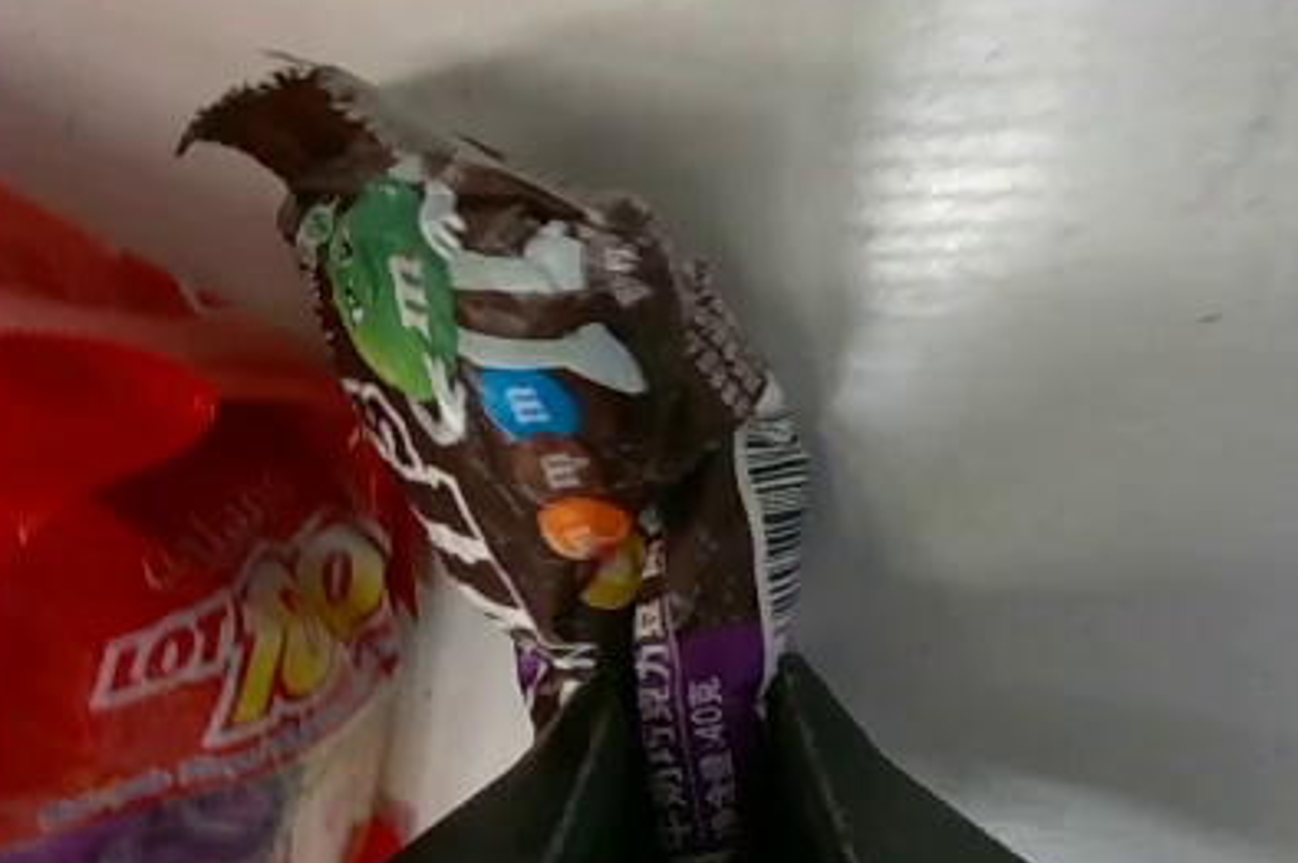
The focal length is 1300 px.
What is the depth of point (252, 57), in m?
0.147
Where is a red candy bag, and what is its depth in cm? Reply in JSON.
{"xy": [24, 541], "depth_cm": 10.5}
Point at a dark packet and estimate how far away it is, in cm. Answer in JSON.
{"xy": [558, 387], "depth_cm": 10.6}
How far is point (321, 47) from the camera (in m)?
0.141
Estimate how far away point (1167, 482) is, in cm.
11.8
